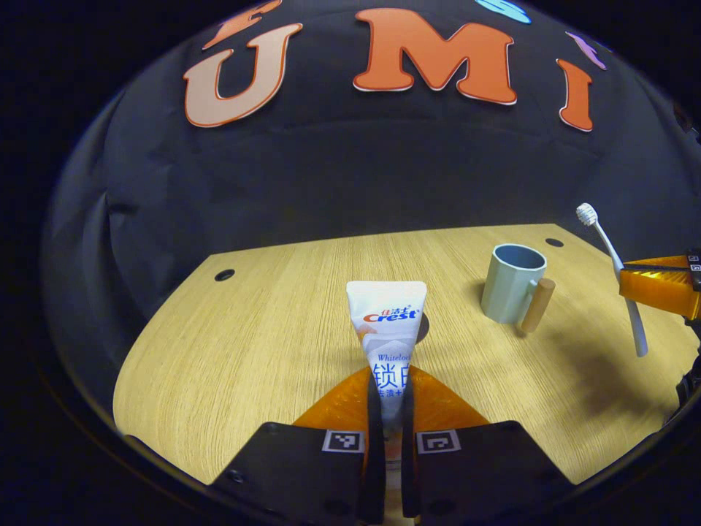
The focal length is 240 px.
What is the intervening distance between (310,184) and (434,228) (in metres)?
0.33

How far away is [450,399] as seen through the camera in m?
0.08

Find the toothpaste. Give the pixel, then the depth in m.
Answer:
(388, 321), 0.105 m

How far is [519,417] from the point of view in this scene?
0.459ft

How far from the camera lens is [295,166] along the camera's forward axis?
1.458 feet

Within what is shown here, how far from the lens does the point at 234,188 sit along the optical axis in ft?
1.52

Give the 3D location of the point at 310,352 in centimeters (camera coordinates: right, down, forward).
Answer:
(-5.6, 13.2, 28.6)

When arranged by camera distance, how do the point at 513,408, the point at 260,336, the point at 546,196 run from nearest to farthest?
1. the point at 513,408
2. the point at 260,336
3. the point at 546,196

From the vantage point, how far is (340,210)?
20.65 inches

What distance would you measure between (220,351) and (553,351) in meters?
0.48

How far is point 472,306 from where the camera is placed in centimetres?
31.4

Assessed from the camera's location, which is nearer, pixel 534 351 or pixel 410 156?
pixel 534 351

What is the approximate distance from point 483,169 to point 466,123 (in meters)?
0.14

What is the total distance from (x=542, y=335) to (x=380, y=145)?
48.1cm

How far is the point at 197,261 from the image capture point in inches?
23.37

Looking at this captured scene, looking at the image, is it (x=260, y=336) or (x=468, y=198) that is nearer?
(x=260, y=336)

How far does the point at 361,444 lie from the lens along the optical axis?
56 mm

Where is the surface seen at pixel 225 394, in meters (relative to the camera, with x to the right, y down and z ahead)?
(-0.174, 0.189, 0.227)
